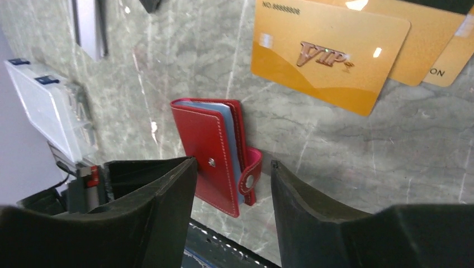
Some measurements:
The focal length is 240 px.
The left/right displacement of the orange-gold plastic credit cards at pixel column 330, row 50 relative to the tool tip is 56mm to the right.
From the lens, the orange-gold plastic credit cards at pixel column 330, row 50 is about 137mm away.
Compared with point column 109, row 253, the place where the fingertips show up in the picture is higher.
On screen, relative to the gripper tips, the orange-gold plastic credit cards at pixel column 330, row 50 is higher.
